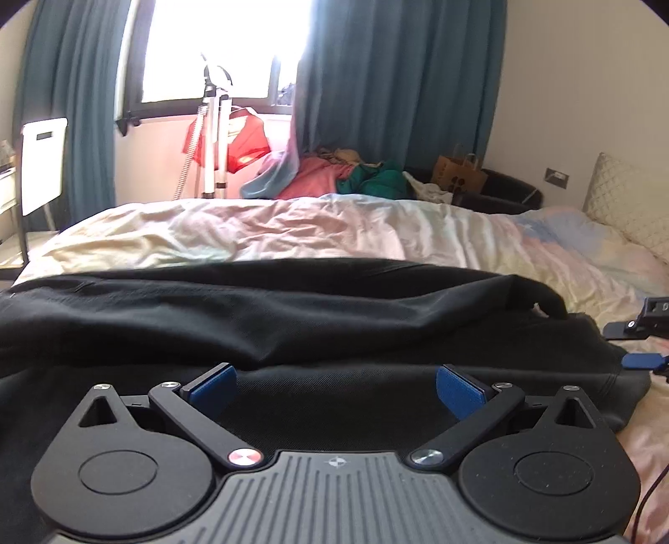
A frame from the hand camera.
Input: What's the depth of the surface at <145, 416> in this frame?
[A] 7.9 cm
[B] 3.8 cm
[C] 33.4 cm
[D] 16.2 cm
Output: [A] 7.9 cm
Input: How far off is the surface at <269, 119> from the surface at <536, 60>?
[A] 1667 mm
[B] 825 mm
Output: [A] 1667 mm
